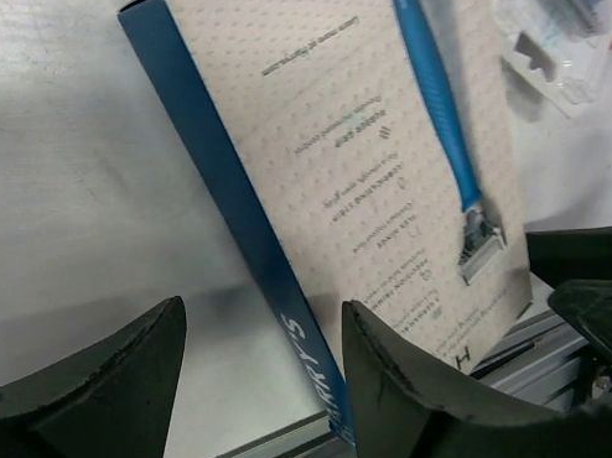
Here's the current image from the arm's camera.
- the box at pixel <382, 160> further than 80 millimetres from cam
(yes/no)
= Yes.
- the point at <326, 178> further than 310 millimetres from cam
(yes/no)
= No.
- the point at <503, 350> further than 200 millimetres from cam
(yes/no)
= Yes.
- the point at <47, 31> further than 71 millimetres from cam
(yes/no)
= Yes.
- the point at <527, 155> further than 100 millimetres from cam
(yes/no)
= Yes.
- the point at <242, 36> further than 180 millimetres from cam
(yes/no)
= No.
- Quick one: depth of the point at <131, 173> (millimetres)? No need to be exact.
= 144
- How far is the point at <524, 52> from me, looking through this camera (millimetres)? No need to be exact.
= 213
